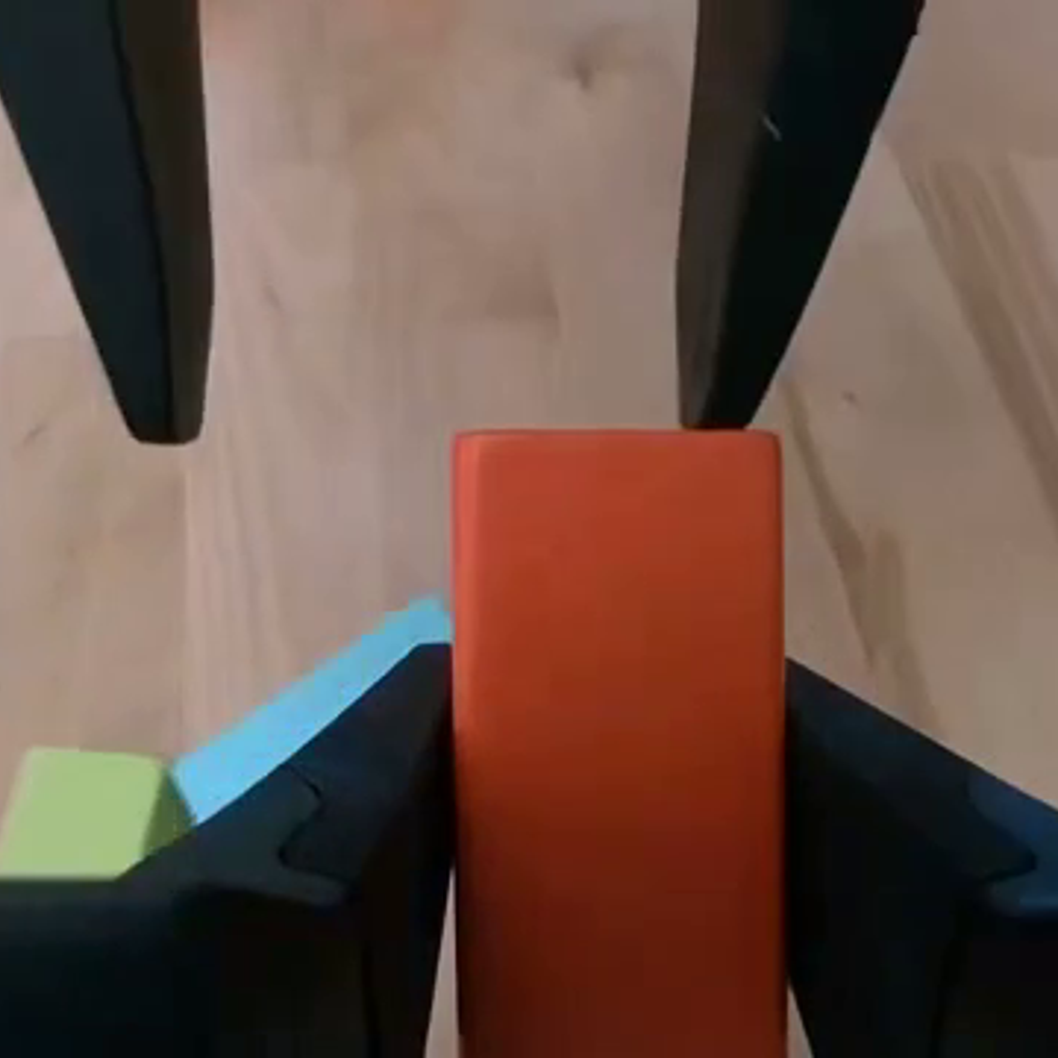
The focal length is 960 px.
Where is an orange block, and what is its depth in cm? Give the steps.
Location: (615, 656)
Edges: (456, 745), (783, 745)
Span in the image = 783 − 456 = 327 px
Physical span ≈ 2.7 cm
Depth = focal length × physical span / span in the image = 960 × 2.7 / 327 = 7.9 cm
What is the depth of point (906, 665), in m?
0.189
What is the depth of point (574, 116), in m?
0.260
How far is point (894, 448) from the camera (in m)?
0.209
